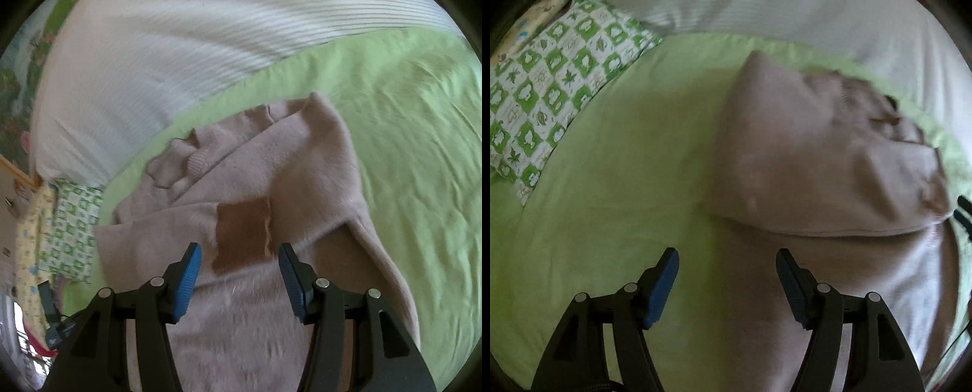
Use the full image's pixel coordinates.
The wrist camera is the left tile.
Input: distance camera pixel x=151, y=63
Measure in mm.
Output: Pixel x=151, y=63 sits about 217 mm away.
Input: Is it the ribbed cuff at x=198, y=163 or pixel x=225, y=209 that's closer to the camera?
Output: Pixel x=225, y=209 is in front.
Input: Between the white striped blanket at x=127, y=90 and the sweater at x=271, y=169, which is nearer the lens?
Output: The sweater is closest.
Input: Pixel x=391, y=239 — depth (mm)?
Output: I'd estimate 123 mm.
Input: Given pixel x=364, y=263 and pixel x=228, y=305, return the one closer to the camera.
Output: Pixel x=364, y=263, it seems.
Input: What distance separates pixel x=384, y=145 from the camera (mm)?
Output: About 150 mm from the camera.
Input: I'd like to know the distance between the white striped blanket at x=127, y=90 and the ribbed cuff at x=198, y=163. Measure in mm.
Output: I get 209 mm.
